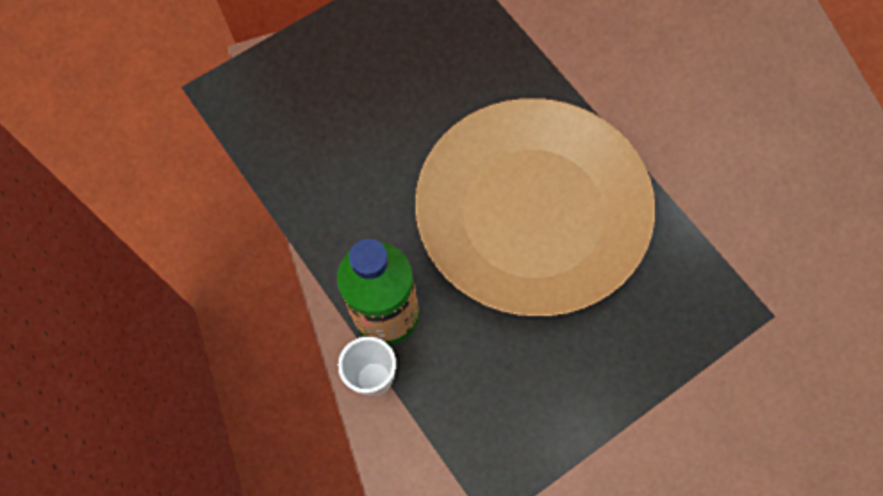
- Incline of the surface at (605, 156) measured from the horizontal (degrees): 25°
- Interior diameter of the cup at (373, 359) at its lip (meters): 0.045 meters
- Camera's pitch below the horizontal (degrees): 67°
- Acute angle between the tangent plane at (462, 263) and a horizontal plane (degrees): 24°
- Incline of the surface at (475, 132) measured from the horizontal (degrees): 27°
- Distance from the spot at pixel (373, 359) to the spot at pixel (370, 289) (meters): 0.111 meters
